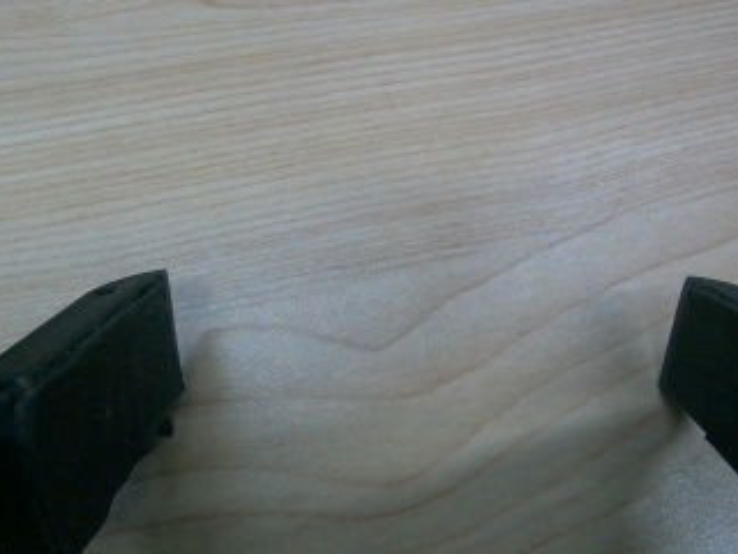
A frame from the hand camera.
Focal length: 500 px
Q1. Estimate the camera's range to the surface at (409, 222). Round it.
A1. 11cm

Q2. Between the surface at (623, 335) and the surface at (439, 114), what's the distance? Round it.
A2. 7cm

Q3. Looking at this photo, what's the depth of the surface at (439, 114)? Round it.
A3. 12cm

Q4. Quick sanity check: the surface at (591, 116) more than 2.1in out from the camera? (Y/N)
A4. Y

